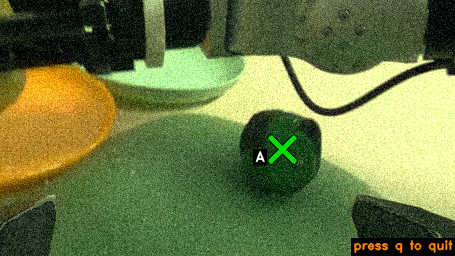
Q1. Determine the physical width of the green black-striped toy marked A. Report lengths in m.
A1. 0.052 meters

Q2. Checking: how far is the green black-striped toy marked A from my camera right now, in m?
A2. 0.266 meters

